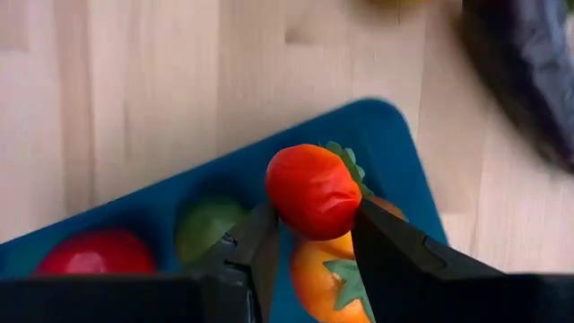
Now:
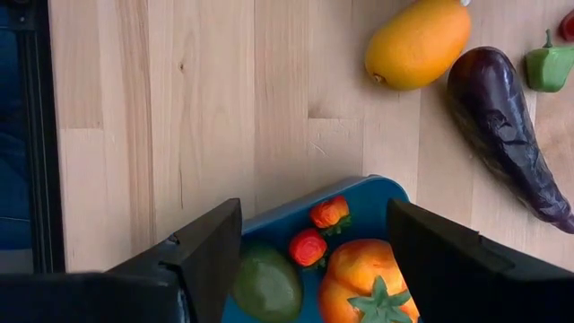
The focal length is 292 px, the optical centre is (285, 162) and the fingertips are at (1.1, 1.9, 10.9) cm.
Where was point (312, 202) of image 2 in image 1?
[287, 128]
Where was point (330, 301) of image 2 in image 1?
[304, 265]
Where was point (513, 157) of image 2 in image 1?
[543, 86]
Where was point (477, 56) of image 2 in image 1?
out of view
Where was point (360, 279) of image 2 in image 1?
[342, 239]
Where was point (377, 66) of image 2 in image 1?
out of view
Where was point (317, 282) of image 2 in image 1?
[292, 244]
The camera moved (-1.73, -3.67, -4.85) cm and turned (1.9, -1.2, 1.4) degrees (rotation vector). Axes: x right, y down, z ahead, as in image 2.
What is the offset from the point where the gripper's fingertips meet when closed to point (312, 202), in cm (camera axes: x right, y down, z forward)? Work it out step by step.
In image 1: (287, 128)
Lens distortion: small
Without the rotation = (287, 128) rotated by (-1.9, 1.2, -1.4) degrees = (292, 138)
Disparity in y = 138 - 202 = -64 px
Pixels from centre = 138 - 162 = -24 px
Depth = (focal length * move down - pixels from centre * move ahead) / disparity = (292 * (-3.67) - (-24) * (-4.85)) / (-64) = (-1071.64 - 116.4) / (-64) = -1188.04 / (-64) = 18.6 cm
Right of the camera = (x - centre x) * depth / focal length = (312 - 285) * 18.6 / 292 = 1.7 cm
Down from the camera = (y - centre y) * depth / focal length = (202 - 162) * 18.6 / 292 = 2.5 cm
From the fingertips = (right, down, depth) - fingertips = (1.7, 2.5, 18.6) - (1.1, 1.9, 10.9) = (0.6, 0.6, 7.7) cm
Between the fingers? no
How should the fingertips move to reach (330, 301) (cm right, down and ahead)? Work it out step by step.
In image 1: (304, 265)
Lens distortion: small
Without the rotation = (304, 265) rotated by (-1.9, 1.2, -1.4) degrees = (313, 276)
Disparity in y = 276 - 301 = -25 px
Pixels from centre = 276 - 162 = 114 px
Depth = (focal length * move down - pixels from centre * move ahead) / disparity = (292 * (-3.67) - 114 * (-4.85)) / (-25) = (-1071.64 - (-552.9)) / (-25) = -518.74 / (-25) = 20.7 cm
Right of the camera = (x - centre x) * depth / focal length = (330 - 285) * 20.7 / 292 = 3.2 cm
Down from the camera = (y - centre y) * depth / focal length = (301 - 162) * 20.7 / 292 = 9.9 cm
From the fingertips = (right, down, depth) - fingertips = (3.2, 9.9, 20.7) - (1.1, 1.9, 10.9) = (2.1, 8.0, 9.8) cm
Between the fingers? no
